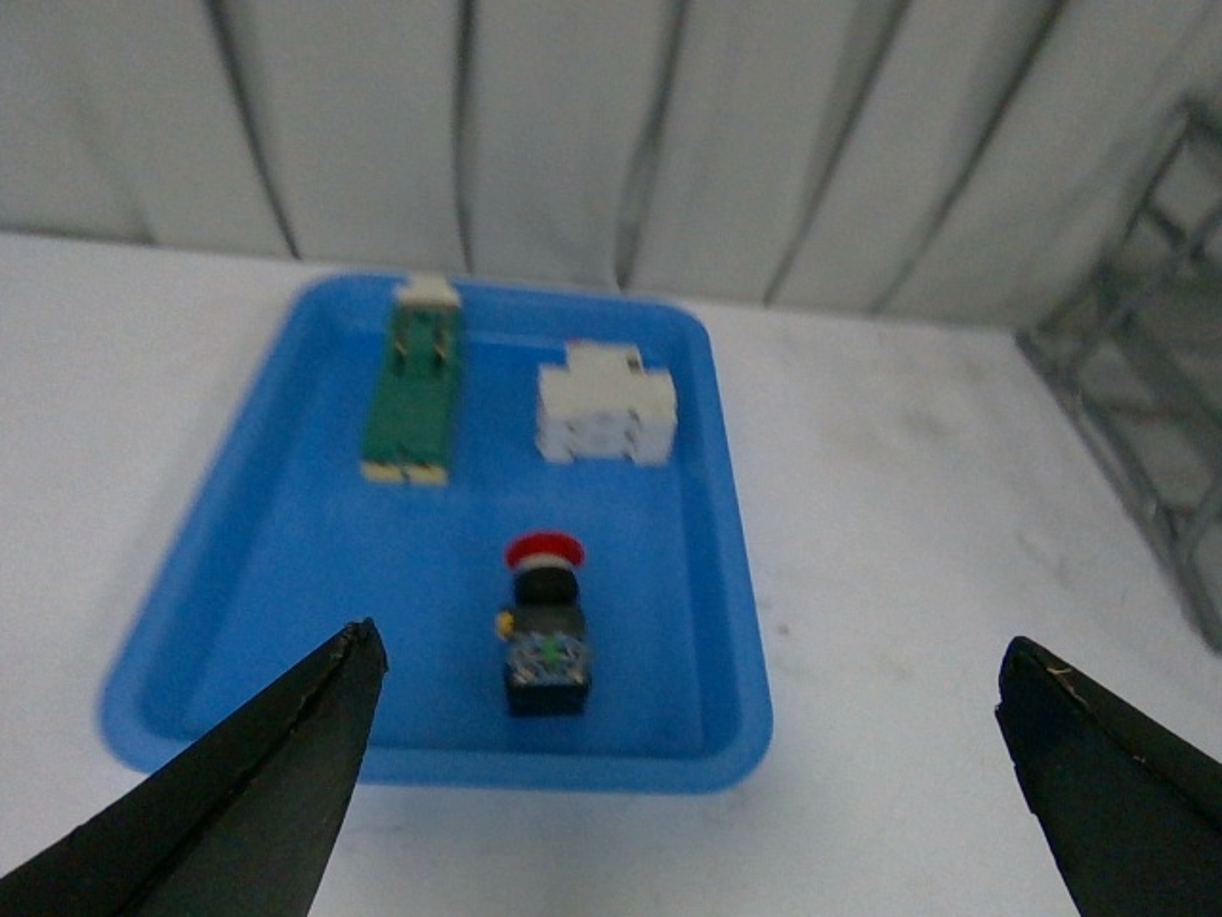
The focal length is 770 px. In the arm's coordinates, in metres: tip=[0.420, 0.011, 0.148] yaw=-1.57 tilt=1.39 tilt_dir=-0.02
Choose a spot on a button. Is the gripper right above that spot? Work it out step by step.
Button: at (545, 631)
Going straight down, the gripper lands: below the picture
Offset right in the picture ≈ -0.012 m
Offset up in the picture ≈ 0.127 m
Picture right, in the arm's axes = (cos(yaw), sin(yaw)) = (cos(-1.57), sin(-1.57)) = (0.001, -1.000)
Picture up, in the arm's axes = (-sin(yaw), cos(yaw)) = (1.000, 0.001)
Move = offset right × picture right + offset up × picture up = -0.012 × (0.001, -1.000) + 0.127 × (1.000, 0.001) = (0.127, 0.012) m
Target = tip + move = (0.420, 0.011) + (0.127, 0.012) = (0.547, 0.023) m
Length of the move = √(0.127² + 0.012²) = 0.128 m
Lined up (within 0.02 m)? 0.128 ≥ 0.02, so no
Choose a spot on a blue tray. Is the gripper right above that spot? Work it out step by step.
Blue tray: at (251, 574)
Going straight down, the gripper lands: below the picture
Offset right in the picture ≈ -0.150 m
Offset up in the picture ≈ 0.174 m
Picture right, in the arm's axes = (cos(yaw), sin(yaw)) = (cos(-1.57), sin(-1.57)) = (0.001, -1.000)
Picture up, in the arm's axes = (-sin(yaw), cos(yaw)) = (1.000, 0.001)
Move = offset right × picture right + offset up × picture up = -0.150 × (0.001, -1.000) + 0.174 × (1.000, 0.001) = (0.174, 0.150) m
Target = tip + move = (0.420, 0.011) + (0.174, 0.150) = (0.594, 0.161) m
Length of the move = √(0.174² + 0.150²) = 0.230 m
Lined up (within 0.02 m)? 0.230 ≥ 0.02, so no
